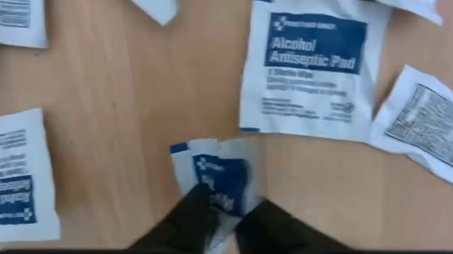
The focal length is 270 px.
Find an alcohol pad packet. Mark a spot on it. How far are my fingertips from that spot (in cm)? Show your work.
Where the fingertips would meet: at (216, 193), depth ≈ 10.9 cm
Alcohol pad packet: at (316, 65), depth ≈ 8.8 cm
Ahead = object depth - fingertip depth = 8.8 - 10.9 = -2.1 cm
Right of the fingertips ≈ 3.1 cm
Down from the fingertips ≈ -4.5 cm
Straight-line distance = √(ahead² + right² + down²) = √((-2.1)² + 3.1² + (-4.5)²) = 5.9 cm
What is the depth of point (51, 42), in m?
0.085
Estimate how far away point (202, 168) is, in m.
0.093
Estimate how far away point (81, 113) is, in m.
0.091
